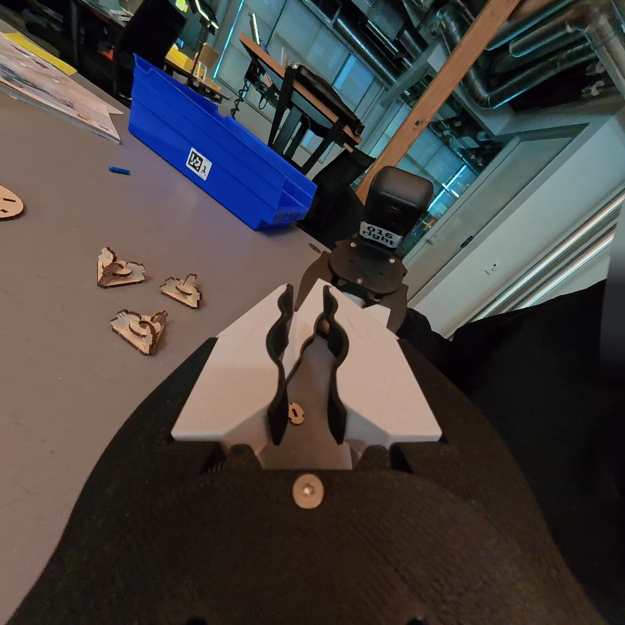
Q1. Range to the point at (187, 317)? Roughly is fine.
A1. 21 centimeters, roughly.

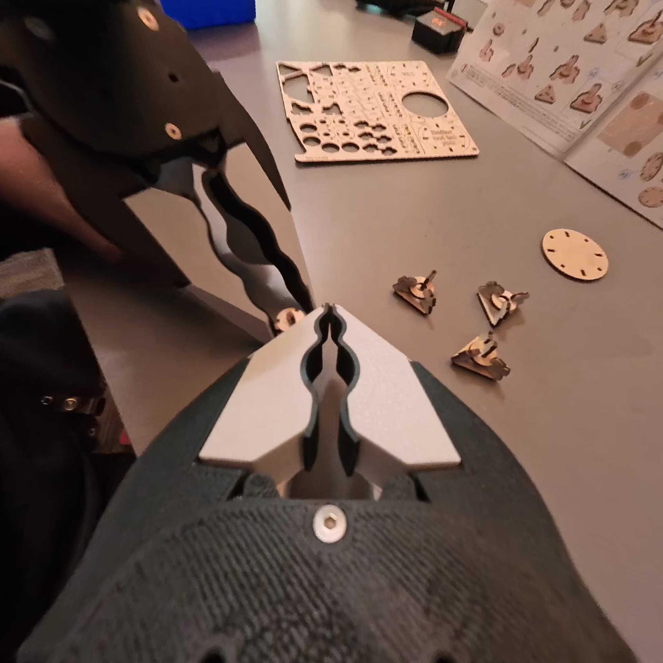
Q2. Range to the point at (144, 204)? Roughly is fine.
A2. 12 centimeters, roughly.

